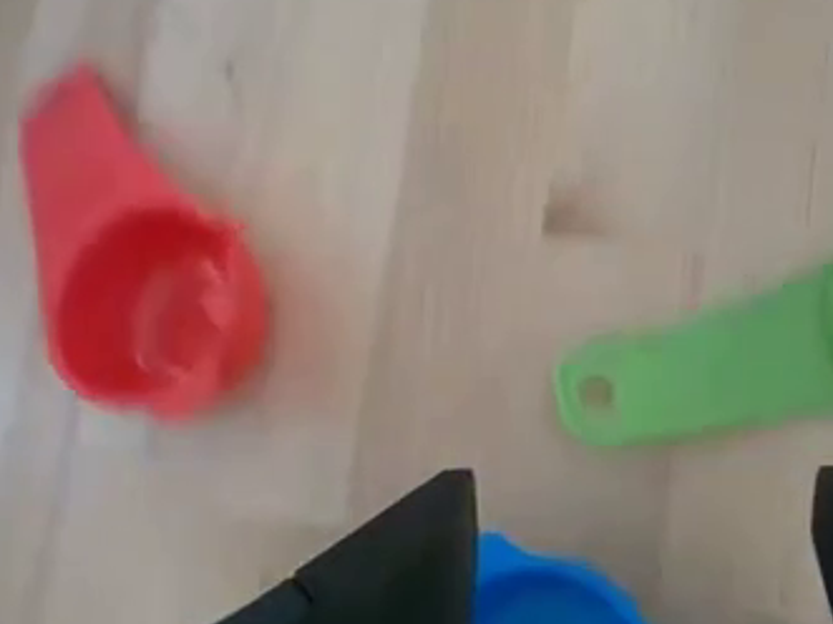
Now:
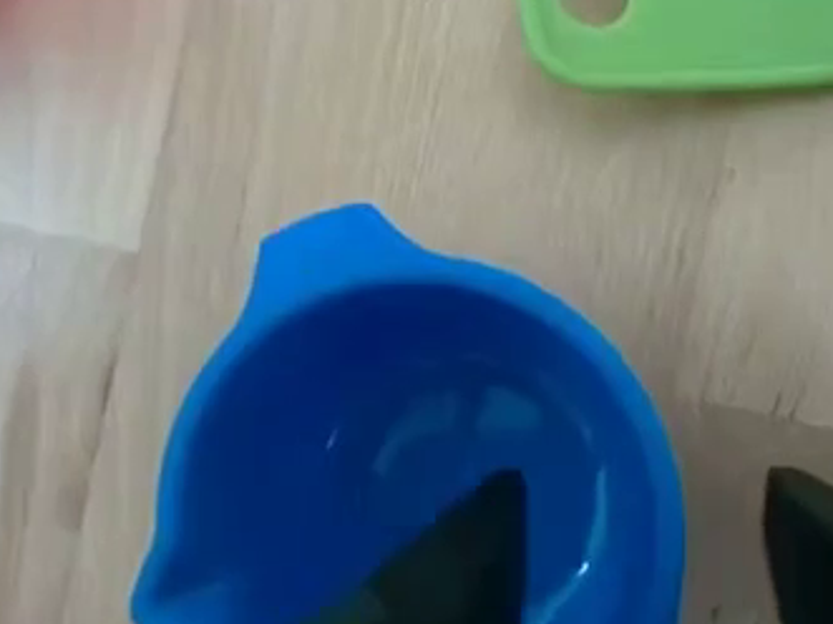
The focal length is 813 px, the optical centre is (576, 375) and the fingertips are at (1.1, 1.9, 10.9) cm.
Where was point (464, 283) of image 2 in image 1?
[548, 570]
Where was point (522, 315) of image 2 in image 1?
[577, 585]
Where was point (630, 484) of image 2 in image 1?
out of view
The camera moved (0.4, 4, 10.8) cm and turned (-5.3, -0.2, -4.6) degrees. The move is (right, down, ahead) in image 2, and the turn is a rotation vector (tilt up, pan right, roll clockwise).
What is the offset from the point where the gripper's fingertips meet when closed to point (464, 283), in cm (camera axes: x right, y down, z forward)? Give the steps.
Match in image 1: (548, 570)
Lens distortion: small
Without the rotation = (548, 570) rotated by (5.3, 0.2, 4.6) degrees = (539, 489)
Shift in y = 489 - 283 = 206 px
Pixels from centre = 489 - 375 = 114 px
Depth = (focal length · move down - pixels from centre · move ahead) / shift = (813 · 4 - 114 · 10.8) / 206 = (3252 - 1231.2) / 206 = 2020.8 / 206 = 9.8 cm
Right of the camera = (x - centre x) · depth / focal length = (464 - 576) · 9.8 / 813 = -1.4 cm
Down from the camera = (y - centre y) · depth / focal length = (283 - 375) · 9.8 / 813 = -1.1 cm
Offset = (right, down, depth) - fingertips = (-1.4, -1.1, 9.8) - (1.1, 1.9, 10.9) = (-2.5, -3.0, -1.1) cm
If I closed now, would that point be between the fingertips? no
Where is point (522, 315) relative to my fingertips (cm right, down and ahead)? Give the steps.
Match in image 1: (577, 585)
Lens distortion: small
Without the rotation = (577, 585) rotated by (5.3, 0.2, 4.6) degrees = (566, 506)
Shift in y = 506 - 315 = 191 px
Pixels from centre = 506 - 375 = 131 px
Depth = (focal length · move down - pixels from centre · move ahead) / shift = (813 · 4 - 131 · 10.8) / 191 = (3252 - 1414.8) / 191 = 1837.2 / 191 = 9.6 cm
Right of the camera = (x - centre x) · depth / focal length = (522 - 576) · 9.6 / 813 = -0.6 cm
Down from the camera = (y - centre y) · depth / focal length = (315 - 375) · 9.6 / 813 = -0.7 cm
Offset = (right, down, depth) - fingertips = (-0.6, -0.7, 9.6) - (1.1, 1.9, 10.9) = (-1.7, -2.6, -1.3) cm
If I closed now, would that point be between the fingertips? no
